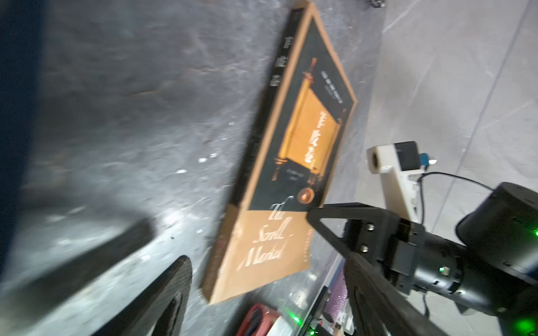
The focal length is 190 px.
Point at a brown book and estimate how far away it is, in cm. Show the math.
Pixel: (262, 245)
Edges: (250, 290), (330, 45)
Apparent size = sqrt((330 - 250)**2 + (290 - 45)**2) = 258 px
Physical size ~ 20.8 cm
Distance from the camera = focal length * physical size / apparent size = 190 * 20.8 / 258 = 15.3 cm
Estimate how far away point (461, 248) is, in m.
0.191
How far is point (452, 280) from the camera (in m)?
0.182
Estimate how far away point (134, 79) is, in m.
0.075
